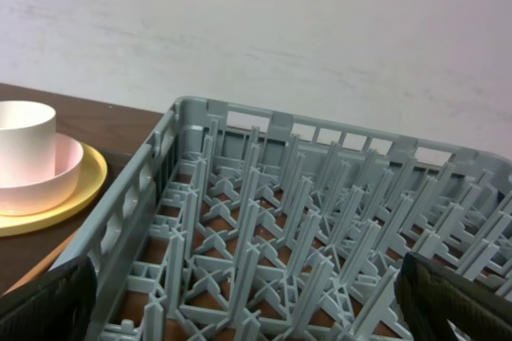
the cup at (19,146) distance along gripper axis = 8.0 inches
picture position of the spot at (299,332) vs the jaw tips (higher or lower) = lower
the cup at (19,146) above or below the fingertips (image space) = above
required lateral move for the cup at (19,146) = left
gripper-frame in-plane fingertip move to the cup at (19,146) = left by 8.5 inches, down by 1.2 inches
